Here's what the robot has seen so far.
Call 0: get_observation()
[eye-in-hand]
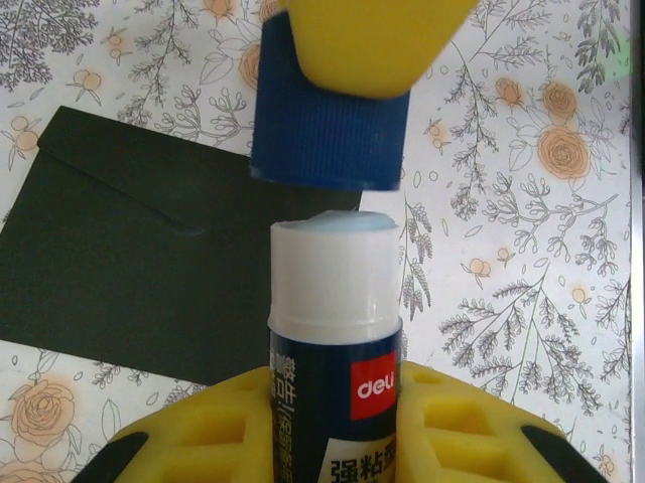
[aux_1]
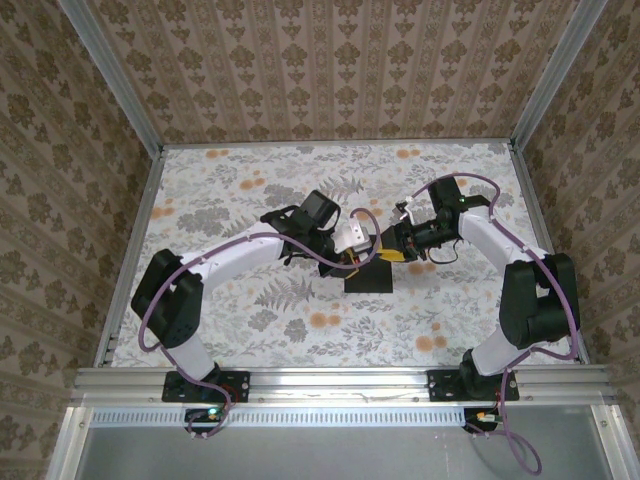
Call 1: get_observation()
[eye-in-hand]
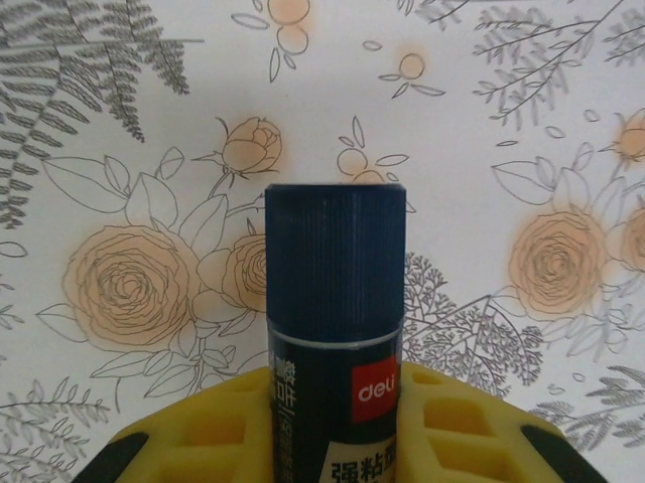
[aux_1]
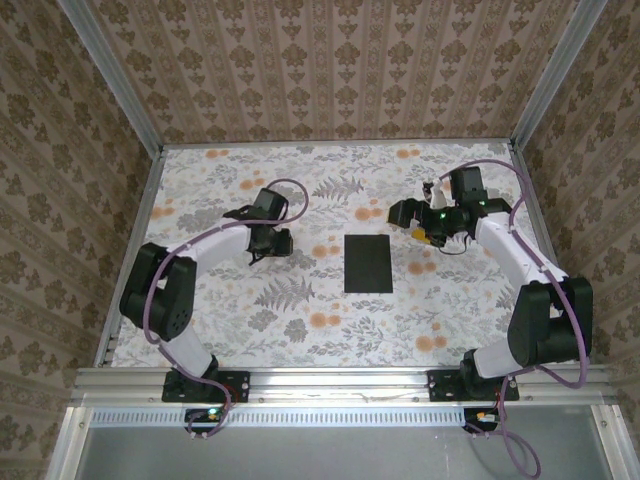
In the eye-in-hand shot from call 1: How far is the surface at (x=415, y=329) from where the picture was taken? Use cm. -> About 13.8cm.
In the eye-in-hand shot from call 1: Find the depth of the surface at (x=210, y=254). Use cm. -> About 12.4cm.
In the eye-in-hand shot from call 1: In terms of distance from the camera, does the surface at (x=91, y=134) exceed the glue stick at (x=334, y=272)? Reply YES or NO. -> YES.
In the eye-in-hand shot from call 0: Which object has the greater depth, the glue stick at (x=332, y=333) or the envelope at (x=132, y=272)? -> The envelope.
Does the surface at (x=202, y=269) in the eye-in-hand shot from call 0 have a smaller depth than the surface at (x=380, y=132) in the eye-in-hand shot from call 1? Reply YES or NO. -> NO.
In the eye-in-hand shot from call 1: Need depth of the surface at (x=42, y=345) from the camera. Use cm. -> About 11.9cm.
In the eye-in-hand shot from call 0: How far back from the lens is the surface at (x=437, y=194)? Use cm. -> About 24.2cm.
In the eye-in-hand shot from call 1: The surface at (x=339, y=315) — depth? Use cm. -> About 6.1cm.
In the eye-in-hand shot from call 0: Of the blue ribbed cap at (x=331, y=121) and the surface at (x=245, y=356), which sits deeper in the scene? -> The surface at (x=245, y=356).
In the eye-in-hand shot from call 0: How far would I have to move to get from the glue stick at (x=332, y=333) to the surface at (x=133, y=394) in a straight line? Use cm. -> About 17.0cm.
